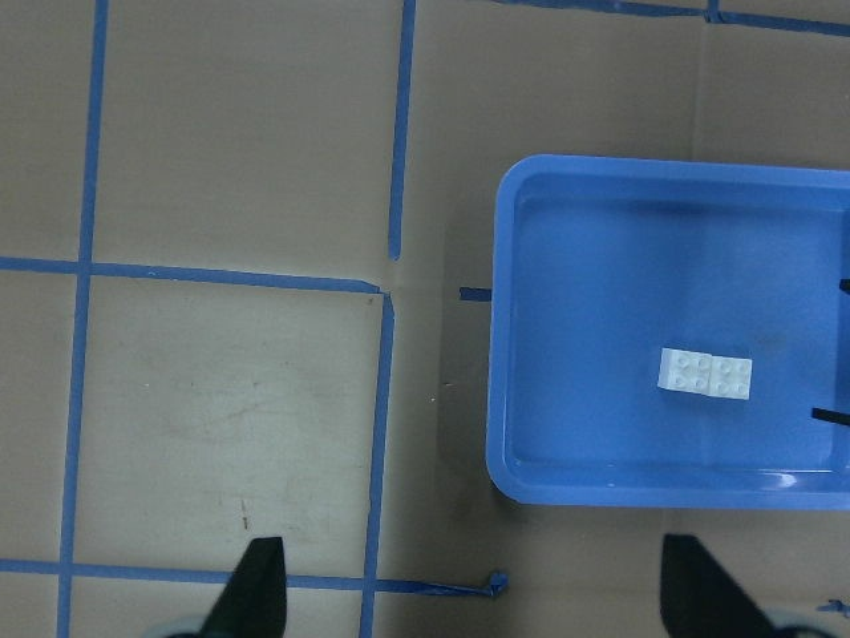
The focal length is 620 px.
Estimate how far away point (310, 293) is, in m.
0.499
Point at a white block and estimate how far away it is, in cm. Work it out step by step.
Location: (685, 371)
Edges: (660, 368), (709, 374)
Size in the image = sqrt((709 - 660)^2 + (374 - 368)^2) = 49 px
Real size: about 3.8 cm
Distance = focal length * real size / size in the image = 620 * 3.8 / 49 = 48.1 cm
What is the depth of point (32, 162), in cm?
48.9
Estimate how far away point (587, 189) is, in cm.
49.7
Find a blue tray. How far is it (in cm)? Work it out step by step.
Location: (627, 259)
Edges: (667, 505), (675, 162)
Size in the image = sqrt((675 - 667)^2 + (505 - 162)^2) = 343 px
Real size: about 26.6 cm
Distance = focal length * real size / size in the image = 620 * 26.6 / 343 = 48.1 cm
